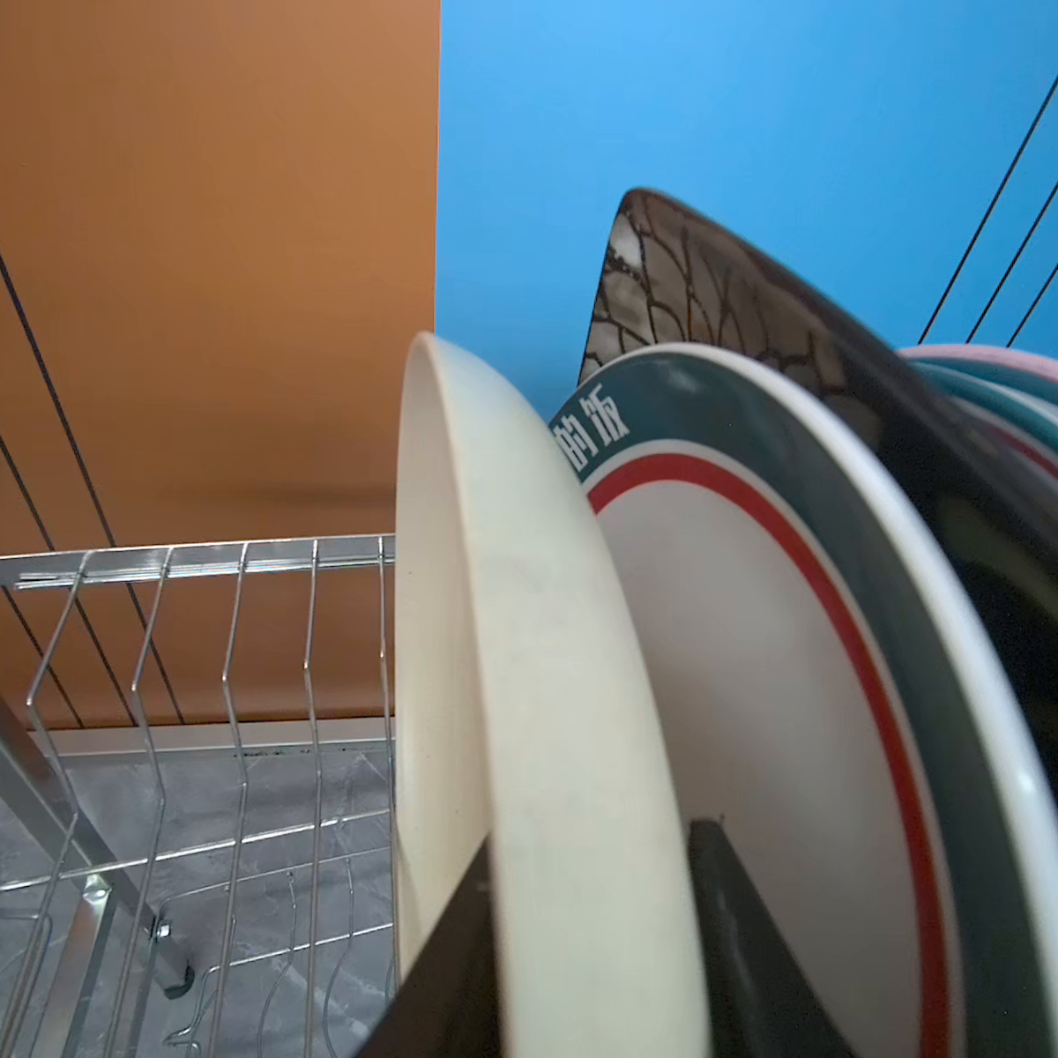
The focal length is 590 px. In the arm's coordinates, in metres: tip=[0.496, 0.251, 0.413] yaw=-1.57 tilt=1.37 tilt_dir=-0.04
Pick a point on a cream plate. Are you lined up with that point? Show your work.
Cream plate: at (537, 640)
Going straight down, the gripper lands at: (597, 852)
Error right in the picture: about -0.014 m
Error up in the picture: about 0.006 m
Picture right, in the arm's axes = (cos(yaw), sin(yaw)) = (cos(-1.57), sin(-1.57)) = (0.001, -1.000)
Picture up, in the arm's axes = (-sin(yaw), cos(yaw)) = (1.000, 0.001)
Move = error right * picture right + error up * picture up = -0.014 * (0.001, -1.000) + 0.006 * (1.000, 0.001) = (0.006, 0.014) m
Goal = tip + move = (0.496, 0.251) + (0.006, 0.014) = (0.502, 0.265) m
Distance to move = sqrt(0.006^2 + 0.014^2) = 0.015 m
Lined up (within 0.02 m)? 0.015 < 0.02, so yes
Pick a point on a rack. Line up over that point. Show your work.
Rack: at (317, 550)
Going straight down, the gripper lands at: (597, 852)
Error right in the picture: about -0.095 m
Error up in the picture: about 0.126 m
Picture right, in the arm's axes = (cos(yaw), sin(yaw)) = (cos(-1.57), sin(-1.57)) = (0.001, -1.000)
Picture up, in the arm's axes = (-sin(yaw), cos(yaw)) = (1.000, 0.001)
Move = error right * picture right + error up * picture up = -0.095 * (0.001, -1.000) + 0.126 * (1.000, 0.001) = (0.126, 0.095) m
Goal = tip + move = (0.496, 0.251) + (0.126, 0.095) = (0.622, 0.346) m
Distance to move = sqrt(0.126^2 + 0.095^2) = 0.158 m
Lined up to begin with (within 0.02 m)? 0.158 >= 0.02, so no
